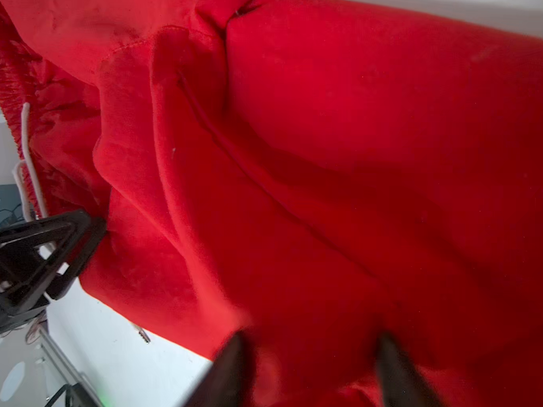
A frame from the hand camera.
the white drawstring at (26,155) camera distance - 31.8cm
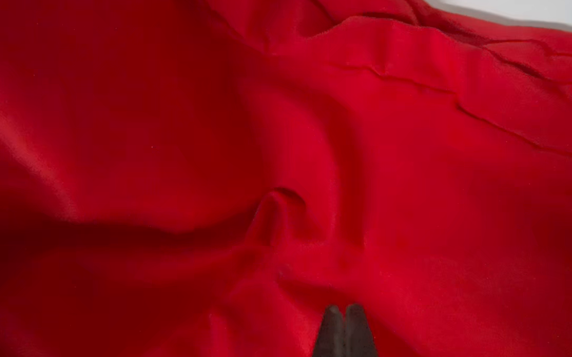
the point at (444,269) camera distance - 15.8cm
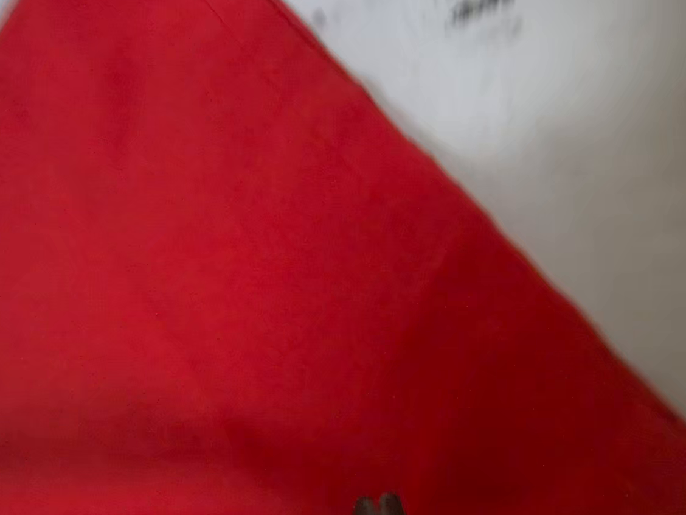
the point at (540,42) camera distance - 12.8cm
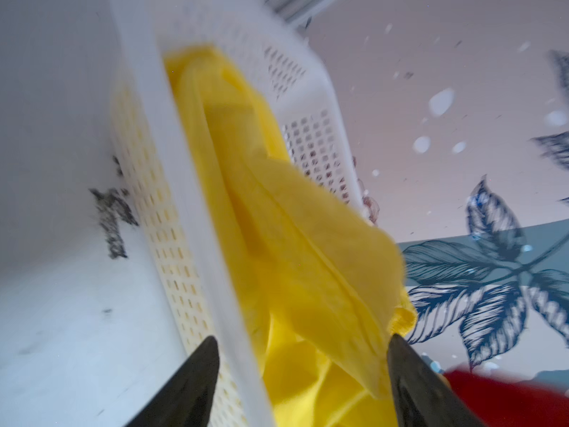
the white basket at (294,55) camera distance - 23.9cm
